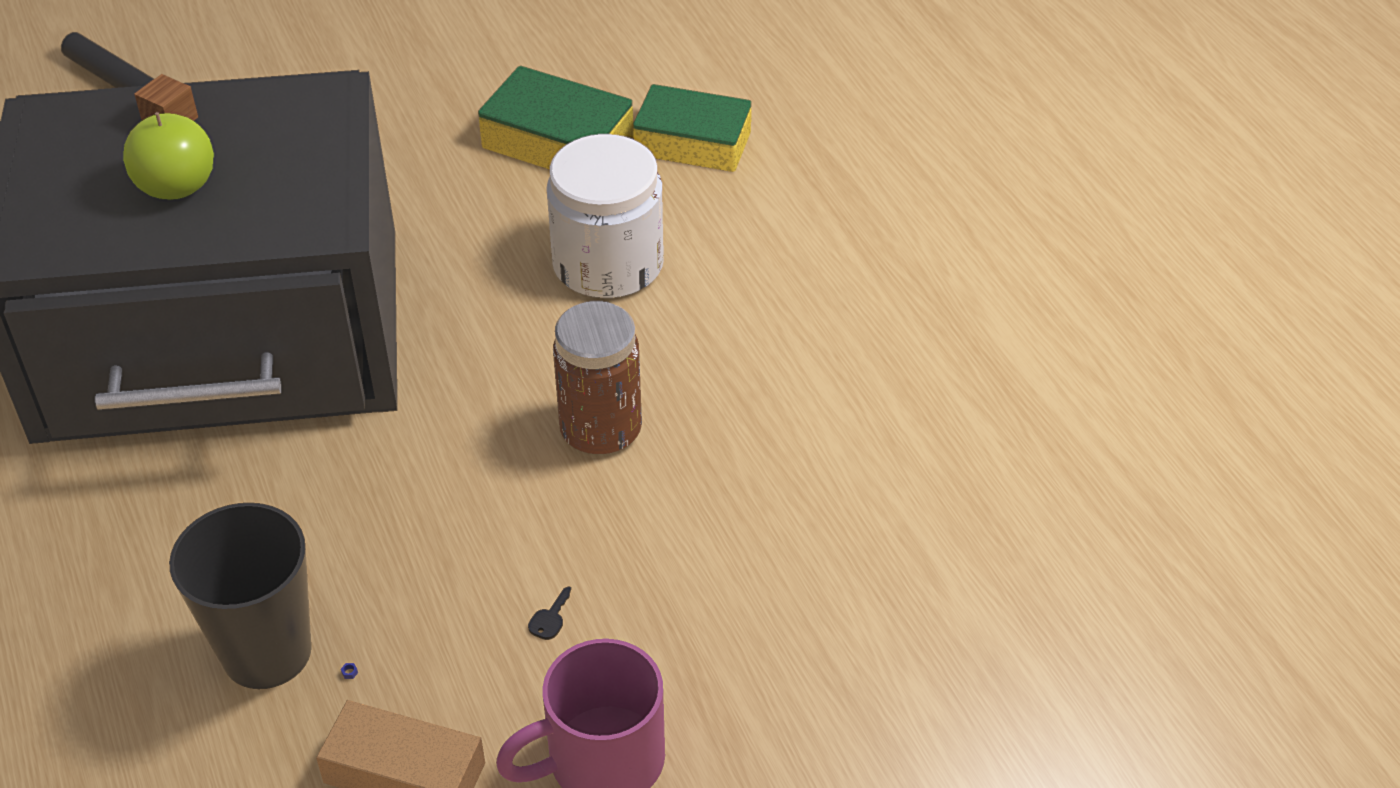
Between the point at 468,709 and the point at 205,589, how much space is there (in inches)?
7.40

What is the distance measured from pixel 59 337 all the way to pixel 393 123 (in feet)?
1.42

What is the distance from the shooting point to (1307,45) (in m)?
1.70

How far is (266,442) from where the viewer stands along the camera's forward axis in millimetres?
1368

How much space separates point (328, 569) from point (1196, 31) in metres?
0.95

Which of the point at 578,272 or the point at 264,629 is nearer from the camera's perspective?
the point at 264,629

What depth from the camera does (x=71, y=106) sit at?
138.0cm

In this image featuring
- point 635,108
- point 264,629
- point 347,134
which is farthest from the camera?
point 635,108

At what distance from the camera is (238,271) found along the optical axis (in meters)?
1.27

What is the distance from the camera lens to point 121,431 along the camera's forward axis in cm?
135.3

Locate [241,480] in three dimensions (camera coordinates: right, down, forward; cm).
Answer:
(-33.2, 6.3, 134.3)

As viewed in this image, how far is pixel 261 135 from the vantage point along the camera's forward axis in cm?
135.6

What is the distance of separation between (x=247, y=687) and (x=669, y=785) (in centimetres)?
28.8

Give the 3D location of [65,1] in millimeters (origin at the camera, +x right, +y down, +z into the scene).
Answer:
(-598, -370, 1747)

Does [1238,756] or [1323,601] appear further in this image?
[1323,601]

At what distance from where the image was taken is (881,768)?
3.863 feet

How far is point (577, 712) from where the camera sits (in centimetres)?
119.8

